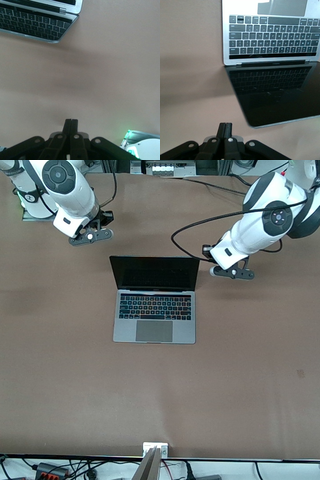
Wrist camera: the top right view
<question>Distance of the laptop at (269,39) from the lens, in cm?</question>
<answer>That's 34.6 cm.</answer>
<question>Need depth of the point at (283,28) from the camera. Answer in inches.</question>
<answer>The point at (283,28) sits about 13.6 in away.</answer>
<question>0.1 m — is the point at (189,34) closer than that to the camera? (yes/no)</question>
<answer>No.</answer>
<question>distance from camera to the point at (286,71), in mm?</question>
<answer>329 mm, roughly.</answer>
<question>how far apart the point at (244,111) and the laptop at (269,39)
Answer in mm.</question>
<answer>Close to 229 mm.</answer>
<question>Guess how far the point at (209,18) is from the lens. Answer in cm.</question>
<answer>Depth: 29.2 cm.</answer>
